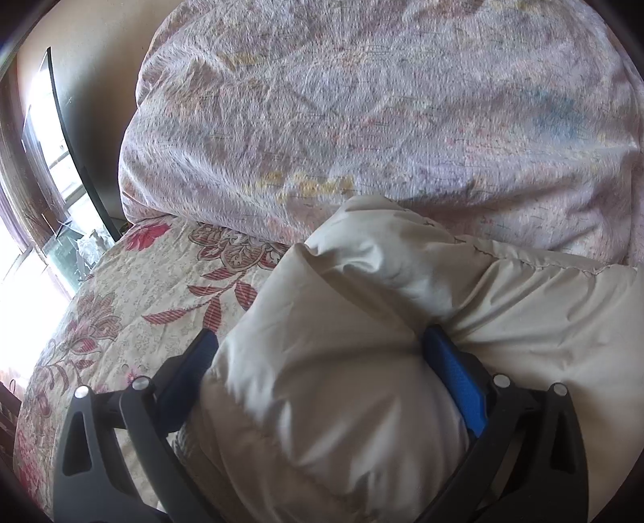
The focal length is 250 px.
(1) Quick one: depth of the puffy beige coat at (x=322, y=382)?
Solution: Roughly 8.0 centimeters.
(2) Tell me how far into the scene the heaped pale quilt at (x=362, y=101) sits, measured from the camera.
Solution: 14.1 centimeters or so.
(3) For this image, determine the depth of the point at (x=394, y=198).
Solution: That's 14.4 centimeters.
